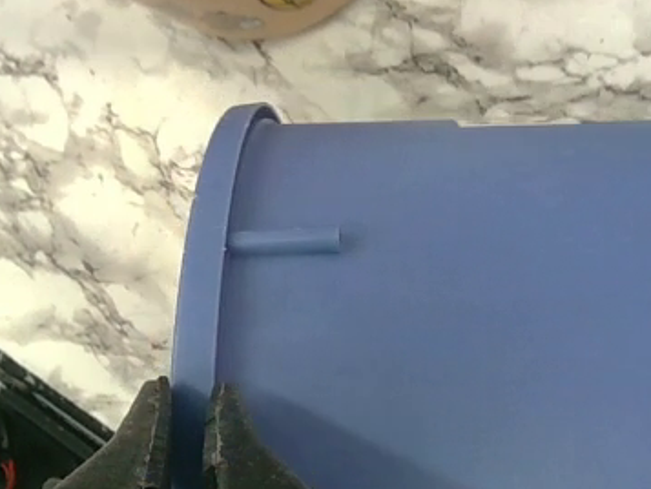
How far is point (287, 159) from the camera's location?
168mm

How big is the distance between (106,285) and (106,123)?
123 mm

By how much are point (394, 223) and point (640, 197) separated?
53 millimetres

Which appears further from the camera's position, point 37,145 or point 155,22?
point 37,145

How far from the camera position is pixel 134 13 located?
530 mm

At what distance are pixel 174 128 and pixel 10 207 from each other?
6.85 inches

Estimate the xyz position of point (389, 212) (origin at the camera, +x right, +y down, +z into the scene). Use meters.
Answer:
(0.014, -0.007, 0.162)

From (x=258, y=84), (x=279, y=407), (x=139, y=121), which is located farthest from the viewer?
(x=139, y=121)

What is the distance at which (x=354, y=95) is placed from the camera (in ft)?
1.48

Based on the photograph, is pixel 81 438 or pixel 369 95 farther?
pixel 81 438

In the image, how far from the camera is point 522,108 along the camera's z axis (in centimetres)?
40.9

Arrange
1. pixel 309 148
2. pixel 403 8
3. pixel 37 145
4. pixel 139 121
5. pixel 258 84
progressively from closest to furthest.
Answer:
pixel 309 148 < pixel 403 8 < pixel 258 84 < pixel 139 121 < pixel 37 145

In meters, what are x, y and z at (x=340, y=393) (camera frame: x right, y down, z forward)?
(0.003, 0.030, 0.145)

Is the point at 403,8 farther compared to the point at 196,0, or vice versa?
the point at 403,8

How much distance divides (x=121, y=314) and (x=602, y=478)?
1.404 feet

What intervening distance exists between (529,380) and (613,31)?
0.30 meters

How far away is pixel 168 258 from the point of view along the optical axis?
498mm

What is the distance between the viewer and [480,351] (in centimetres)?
14.8

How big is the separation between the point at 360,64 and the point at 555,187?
0.30 metres

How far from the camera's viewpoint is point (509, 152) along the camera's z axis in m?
0.17

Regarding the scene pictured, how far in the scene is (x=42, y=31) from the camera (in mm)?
569

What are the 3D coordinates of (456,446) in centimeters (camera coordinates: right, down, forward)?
(2.5, 3.9, 13.9)

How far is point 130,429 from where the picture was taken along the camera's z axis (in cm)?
10.8
